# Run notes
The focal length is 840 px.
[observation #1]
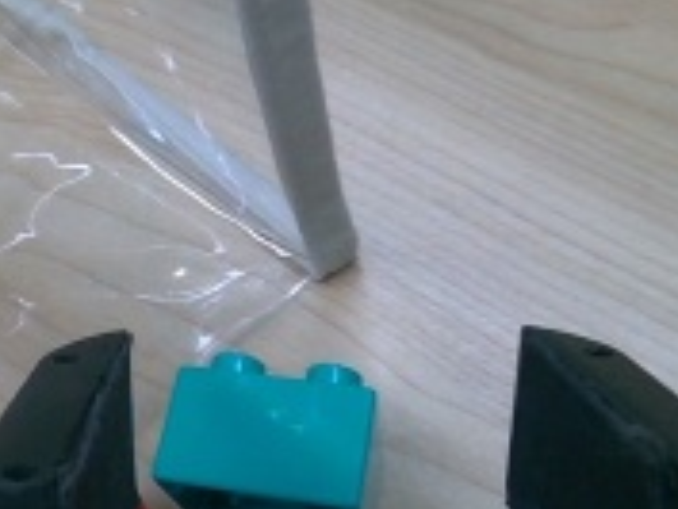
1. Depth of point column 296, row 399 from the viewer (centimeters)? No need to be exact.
Around 12cm.
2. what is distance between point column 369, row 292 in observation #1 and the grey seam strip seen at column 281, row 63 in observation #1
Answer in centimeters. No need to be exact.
Straight line: 6cm.
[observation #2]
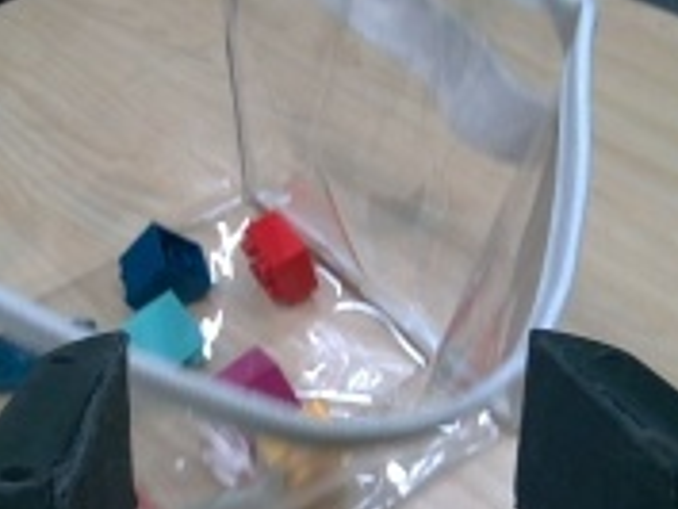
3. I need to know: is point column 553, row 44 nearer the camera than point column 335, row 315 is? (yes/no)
Yes.
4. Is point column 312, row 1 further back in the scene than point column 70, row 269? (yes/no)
No.
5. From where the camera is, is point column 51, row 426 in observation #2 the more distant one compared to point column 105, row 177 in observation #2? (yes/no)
No.
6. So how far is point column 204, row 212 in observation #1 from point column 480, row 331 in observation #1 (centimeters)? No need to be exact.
roughly 6cm
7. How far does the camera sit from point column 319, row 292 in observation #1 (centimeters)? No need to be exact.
The depth is 17cm.
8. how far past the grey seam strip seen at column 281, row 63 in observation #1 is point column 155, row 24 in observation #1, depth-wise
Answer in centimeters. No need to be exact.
It's 8cm deeper.
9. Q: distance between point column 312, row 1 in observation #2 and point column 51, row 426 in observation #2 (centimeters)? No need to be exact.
29cm
